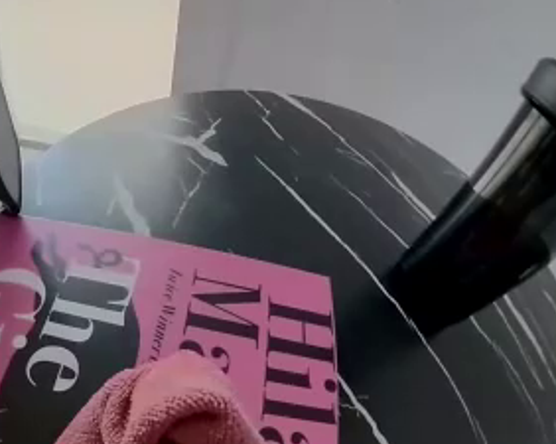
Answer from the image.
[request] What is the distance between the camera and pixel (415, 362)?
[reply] Maybe 20.8 centimetres.
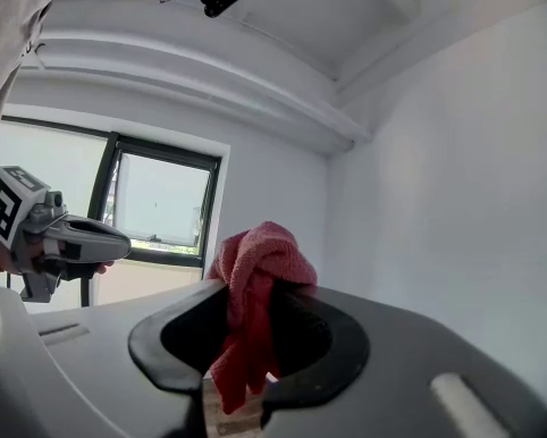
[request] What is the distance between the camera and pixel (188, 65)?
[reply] Maybe 64.9 centimetres.
